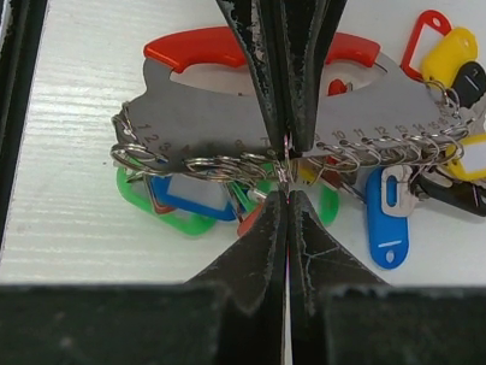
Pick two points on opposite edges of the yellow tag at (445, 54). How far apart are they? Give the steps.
Physical span ≈ 1.7 cm
Endpoints: (437, 46), (460, 67)
Span in the image = √((460 − 437)² + (67 − 46)²) = 31 px
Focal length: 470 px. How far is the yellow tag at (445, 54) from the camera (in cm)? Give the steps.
Depth = focal length × physical span / span in the image = 470 × 1.7 / 31 = 25.8 cm
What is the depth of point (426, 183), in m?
0.220
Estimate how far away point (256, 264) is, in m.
0.087
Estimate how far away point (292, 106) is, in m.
0.142
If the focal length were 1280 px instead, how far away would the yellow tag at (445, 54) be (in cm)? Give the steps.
Depth = focal length × physical span / span in the image = 1280 × 1.7 / 31 = 70.2 cm
